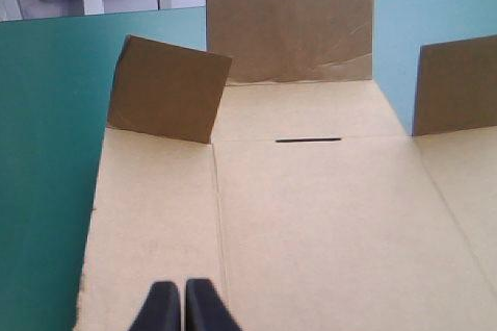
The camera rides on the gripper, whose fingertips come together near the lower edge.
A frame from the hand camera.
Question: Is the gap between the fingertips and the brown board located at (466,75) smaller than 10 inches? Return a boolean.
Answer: false

